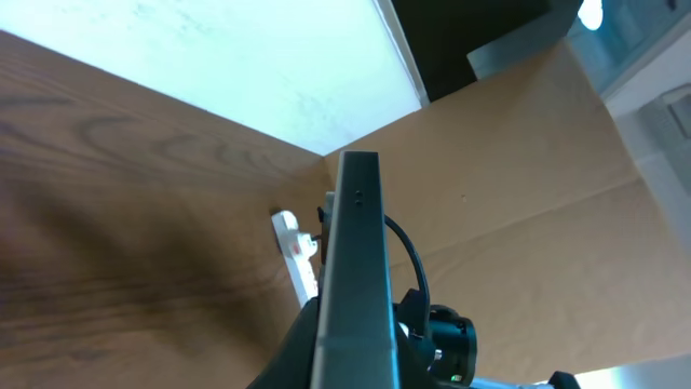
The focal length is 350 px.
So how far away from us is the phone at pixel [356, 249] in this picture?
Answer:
9 cm.
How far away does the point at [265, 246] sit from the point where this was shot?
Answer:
66 cm.
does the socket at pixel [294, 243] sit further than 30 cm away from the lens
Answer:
Yes.
